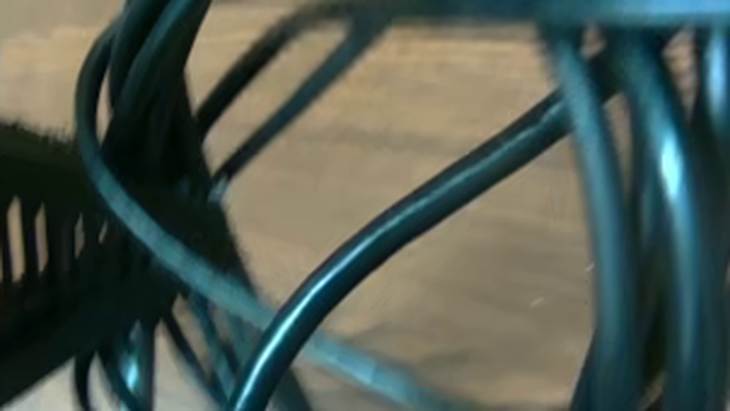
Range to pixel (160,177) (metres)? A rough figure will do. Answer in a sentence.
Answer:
Pixel (160,177) has a depth from the camera of 0.15 m.
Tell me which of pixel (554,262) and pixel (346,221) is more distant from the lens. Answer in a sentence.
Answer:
Depth comparison of pixel (554,262) and pixel (346,221): the farther is pixel (346,221).
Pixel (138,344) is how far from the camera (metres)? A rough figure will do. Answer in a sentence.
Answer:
The z-distance from the camera to pixel (138,344) is 0.15 m.
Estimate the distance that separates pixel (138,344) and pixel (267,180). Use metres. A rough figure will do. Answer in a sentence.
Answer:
The actual distance between pixel (138,344) and pixel (267,180) is close to 0.30 m.
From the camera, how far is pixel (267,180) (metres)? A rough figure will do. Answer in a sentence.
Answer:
Relative to the camera, pixel (267,180) sits at a depth of 0.45 m.
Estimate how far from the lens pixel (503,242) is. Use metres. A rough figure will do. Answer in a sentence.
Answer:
Pixel (503,242) has a depth from the camera of 0.34 m.
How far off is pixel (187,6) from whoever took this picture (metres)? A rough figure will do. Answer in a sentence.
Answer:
The camera depth at pixel (187,6) is 0.14 m.
